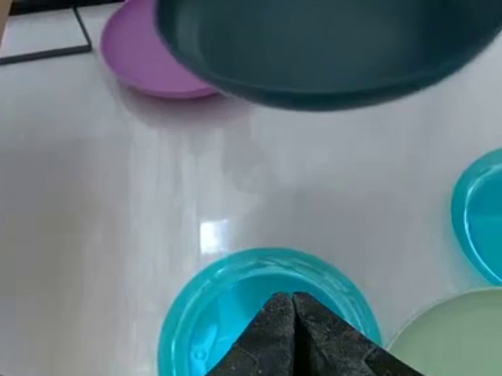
to bring the black plate at (292,53) to the glossy translucent round pink plate at (145,67), closer to camera or farther from camera?
A) closer B) farther
B
Judging by the photo, are the gripper fingertips left of the glossy translucent round pink plate at (145,67) or right of it?
A) left B) right
B
To place the glossy translucent round pink plate at (145,67) at the black plate at (292,53), which direction across the image would it travel, left or right?
A) left B) right
B
